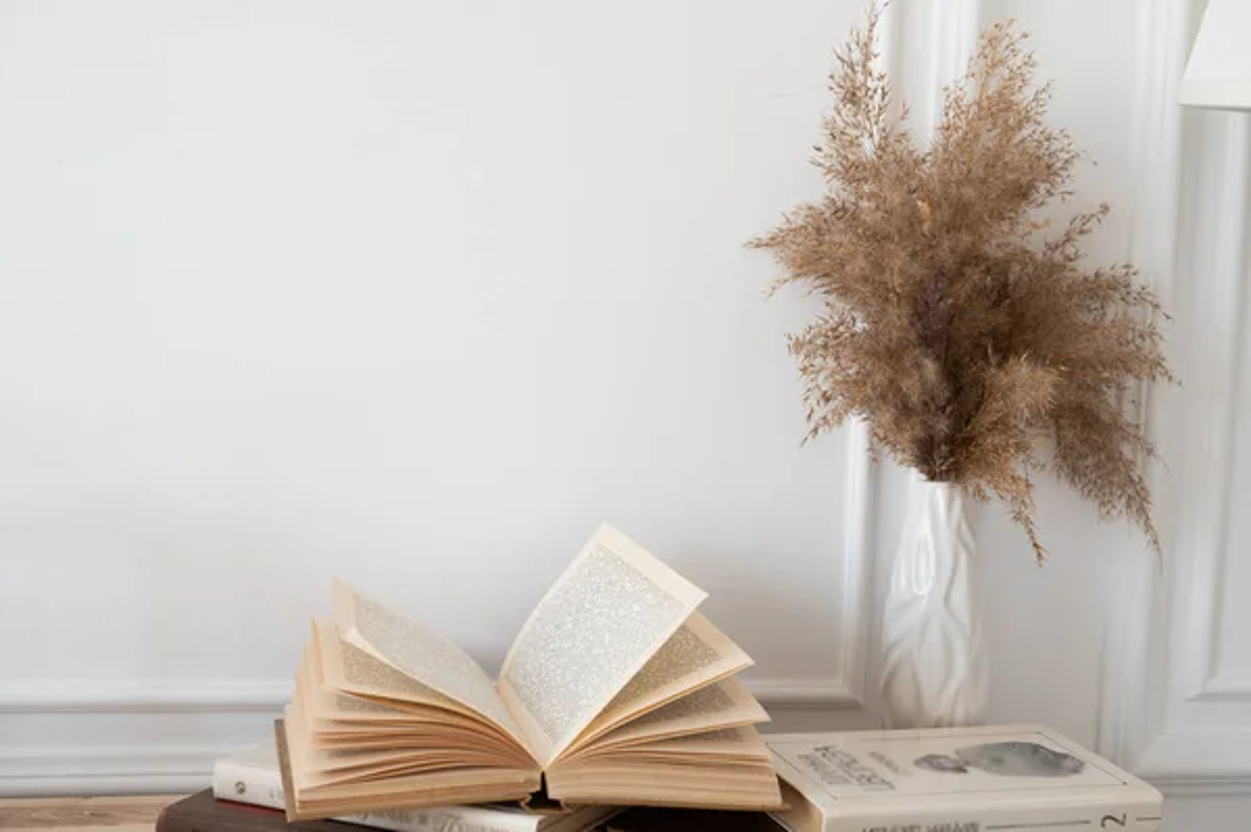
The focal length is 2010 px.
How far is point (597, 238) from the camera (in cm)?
120.9
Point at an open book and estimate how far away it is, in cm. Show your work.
Position in the image: (545, 705)
Edge pixels: (278, 726), (745, 689)
Size in pixels = √((745 - 278)² + (726 - 689)²) = 468 px
Actual size ≈ 23.7 cm
Distance = focal length × actual size / size in pixels = 2010 × 23.7 / 468 = 101.8 cm
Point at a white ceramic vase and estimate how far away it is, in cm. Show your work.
Position in the image: (935, 618)
Edge pixels: (933, 726), (937, 482)
Size in pixels = √((937 - 933)² + (726 - 482)²) = 244 px
Actual size ≈ 14.3 cm
Distance = focal length × actual size / size in pixels = 2010 × 14.3 / 244 = 117.8 cm
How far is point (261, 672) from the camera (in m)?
1.204
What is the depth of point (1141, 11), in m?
1.240
